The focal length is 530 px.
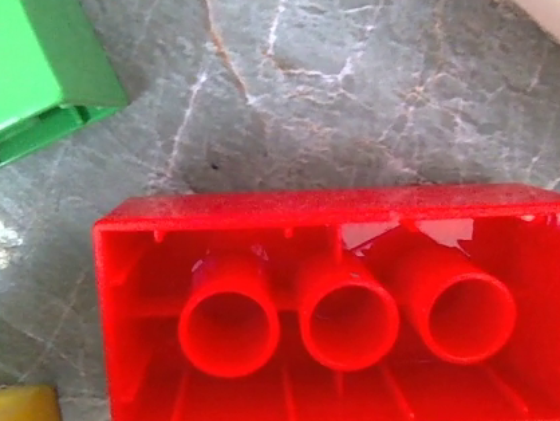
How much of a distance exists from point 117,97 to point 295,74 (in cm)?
2.8

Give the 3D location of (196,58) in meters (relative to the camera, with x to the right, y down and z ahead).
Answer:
(-0.013, -0.024, 0.083)

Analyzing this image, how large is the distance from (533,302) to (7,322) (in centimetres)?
8.5

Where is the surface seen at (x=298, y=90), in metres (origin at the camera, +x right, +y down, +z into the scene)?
(0.003, -0.019, 0.085)

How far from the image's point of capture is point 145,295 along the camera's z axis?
0.077 meters

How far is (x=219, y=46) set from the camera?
0.082m

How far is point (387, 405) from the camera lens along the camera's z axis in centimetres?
7.5

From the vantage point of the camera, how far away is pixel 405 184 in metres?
0.089

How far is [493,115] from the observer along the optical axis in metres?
0.088

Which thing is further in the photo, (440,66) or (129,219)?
(440,66)

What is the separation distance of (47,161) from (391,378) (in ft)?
0.210

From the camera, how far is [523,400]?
7.5 cm

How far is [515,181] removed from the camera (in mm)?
90

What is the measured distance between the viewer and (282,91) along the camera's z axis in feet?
0.277

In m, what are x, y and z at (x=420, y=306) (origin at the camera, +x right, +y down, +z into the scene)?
(0.019, 0.013, 0.070)

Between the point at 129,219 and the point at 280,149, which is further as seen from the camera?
the point at 280,149

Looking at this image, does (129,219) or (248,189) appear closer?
(129,219)

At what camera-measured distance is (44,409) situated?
0.285 ft

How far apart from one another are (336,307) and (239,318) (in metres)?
0.015

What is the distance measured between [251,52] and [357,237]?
34 mm

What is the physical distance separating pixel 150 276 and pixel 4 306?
0.029 meters
